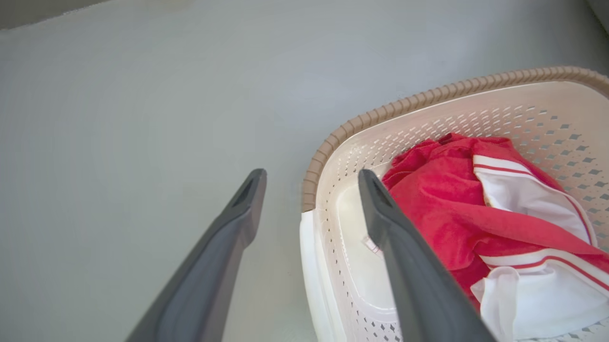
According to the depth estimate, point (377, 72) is 376 millimetres from the camera.
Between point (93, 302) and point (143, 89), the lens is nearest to point (93, 302).
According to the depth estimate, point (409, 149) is 252 millimetres from the camera.
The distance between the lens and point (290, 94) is 368 millimetres.
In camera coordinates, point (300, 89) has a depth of 370 millimetres.
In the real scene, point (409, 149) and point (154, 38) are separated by 449 millimetres, point to point.
